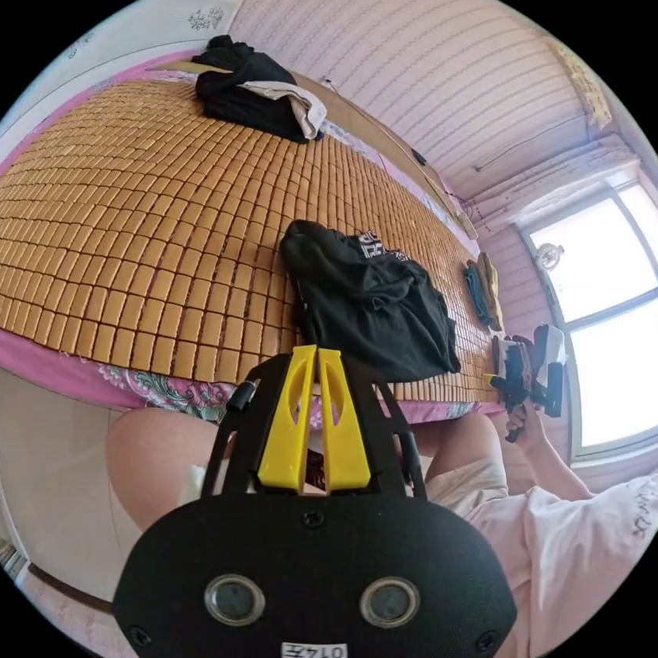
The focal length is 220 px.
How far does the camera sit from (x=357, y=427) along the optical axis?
2.92 inches

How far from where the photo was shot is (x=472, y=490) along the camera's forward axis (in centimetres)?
31.2

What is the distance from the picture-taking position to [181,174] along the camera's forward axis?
26.8cm

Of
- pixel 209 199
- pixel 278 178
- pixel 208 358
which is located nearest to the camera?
pixel 208 358

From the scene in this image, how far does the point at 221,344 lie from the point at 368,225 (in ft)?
1.505

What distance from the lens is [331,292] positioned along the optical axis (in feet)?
1.026

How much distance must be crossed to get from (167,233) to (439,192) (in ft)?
5.190

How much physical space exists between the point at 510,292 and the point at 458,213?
2.778ft

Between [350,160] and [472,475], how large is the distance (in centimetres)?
95.3

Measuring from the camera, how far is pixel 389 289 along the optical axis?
0.344 metres

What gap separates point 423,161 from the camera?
128.2 cm

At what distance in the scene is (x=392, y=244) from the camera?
55.9cm

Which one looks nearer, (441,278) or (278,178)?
(278,178)

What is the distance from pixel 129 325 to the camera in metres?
0.186

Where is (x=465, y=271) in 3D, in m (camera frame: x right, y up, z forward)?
(0.628, 0.270, 0.879)

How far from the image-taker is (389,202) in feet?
2.120

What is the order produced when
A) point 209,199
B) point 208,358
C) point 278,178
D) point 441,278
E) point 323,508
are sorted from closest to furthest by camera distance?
point 323,508
point 208,358
point 209,199
point 278,178
point 441,278

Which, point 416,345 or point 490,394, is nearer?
point 416,345

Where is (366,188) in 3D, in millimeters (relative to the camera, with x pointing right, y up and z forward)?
(116, 430, 593)

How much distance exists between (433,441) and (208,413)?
700 millimetres

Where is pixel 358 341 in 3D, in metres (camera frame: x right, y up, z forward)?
(0.043, -0.018, 0.310)

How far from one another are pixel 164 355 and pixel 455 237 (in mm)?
1317

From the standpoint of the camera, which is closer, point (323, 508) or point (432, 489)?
point (323, 508)
